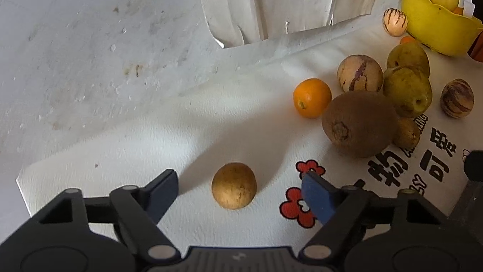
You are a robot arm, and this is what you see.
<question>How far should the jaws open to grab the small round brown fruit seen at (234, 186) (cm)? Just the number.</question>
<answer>2.7</answer>
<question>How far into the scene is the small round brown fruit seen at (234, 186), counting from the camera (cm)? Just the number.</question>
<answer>14.6</answer>
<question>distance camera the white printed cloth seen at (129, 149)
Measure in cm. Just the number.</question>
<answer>17.6</answer>
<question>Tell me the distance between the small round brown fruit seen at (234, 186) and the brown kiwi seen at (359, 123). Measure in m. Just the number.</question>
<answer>0.097</answer>
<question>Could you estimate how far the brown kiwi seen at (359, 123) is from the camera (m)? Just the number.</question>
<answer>0.172</answer>
